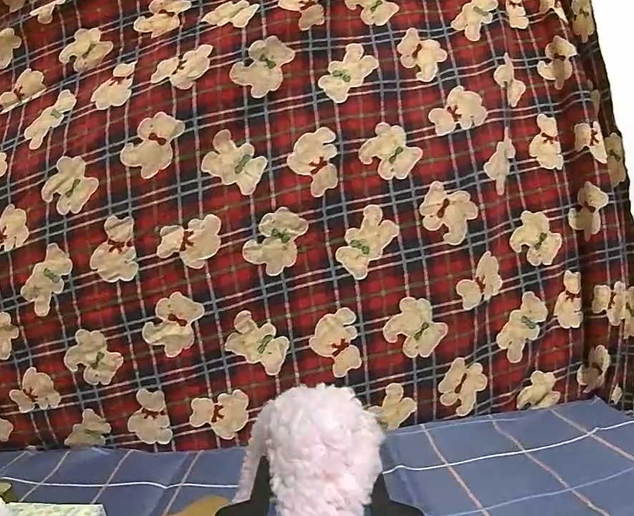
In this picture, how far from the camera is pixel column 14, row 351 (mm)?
455mm
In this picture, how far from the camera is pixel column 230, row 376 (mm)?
496mm
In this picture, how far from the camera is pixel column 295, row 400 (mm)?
110mm
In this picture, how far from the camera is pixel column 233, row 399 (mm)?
496mm
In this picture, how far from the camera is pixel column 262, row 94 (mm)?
495mm
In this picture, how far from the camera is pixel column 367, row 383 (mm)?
507mm
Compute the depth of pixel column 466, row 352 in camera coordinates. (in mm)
509mm
